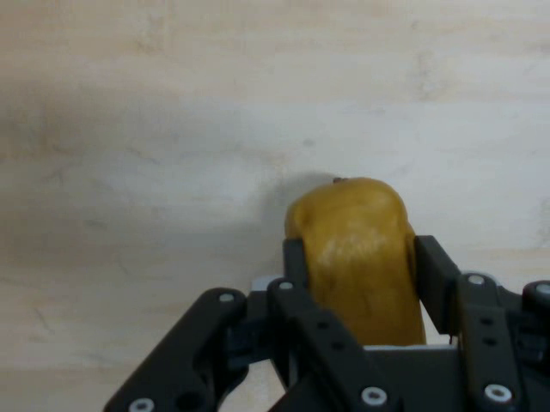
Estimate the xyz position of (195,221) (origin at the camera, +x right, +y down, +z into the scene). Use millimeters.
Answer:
(-38, 8, 246)

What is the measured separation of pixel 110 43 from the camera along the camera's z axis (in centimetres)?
24.9

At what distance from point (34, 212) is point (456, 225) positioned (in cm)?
20.0

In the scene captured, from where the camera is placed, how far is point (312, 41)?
255mm

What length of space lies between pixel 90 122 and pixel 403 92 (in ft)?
0.495

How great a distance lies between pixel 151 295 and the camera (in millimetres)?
243

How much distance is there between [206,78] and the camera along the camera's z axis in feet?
0.823

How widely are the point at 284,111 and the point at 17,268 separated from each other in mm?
144

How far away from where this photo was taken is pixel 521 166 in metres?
0.258

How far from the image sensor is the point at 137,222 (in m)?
0.245

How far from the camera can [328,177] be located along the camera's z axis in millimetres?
251

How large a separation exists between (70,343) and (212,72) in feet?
0.469

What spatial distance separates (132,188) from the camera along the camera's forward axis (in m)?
0.246

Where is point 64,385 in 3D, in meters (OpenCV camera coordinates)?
(-0.096, 0.082, 0.239)

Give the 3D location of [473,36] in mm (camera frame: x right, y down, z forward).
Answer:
(98, -84, 260)

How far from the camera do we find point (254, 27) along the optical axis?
0.254m

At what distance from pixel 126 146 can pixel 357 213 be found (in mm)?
118

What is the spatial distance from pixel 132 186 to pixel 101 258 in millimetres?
36
